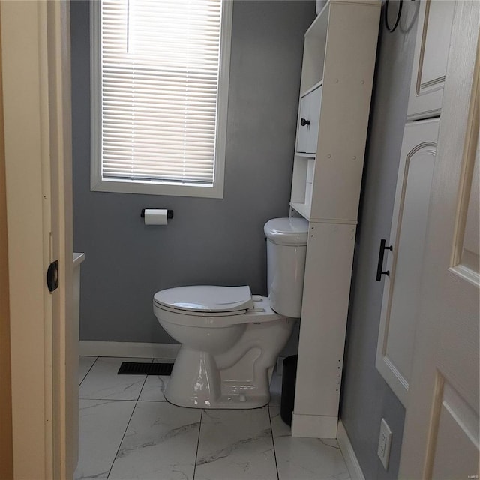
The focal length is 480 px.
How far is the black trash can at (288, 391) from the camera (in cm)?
223.6
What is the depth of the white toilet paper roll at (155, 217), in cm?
261.5
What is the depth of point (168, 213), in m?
2.678
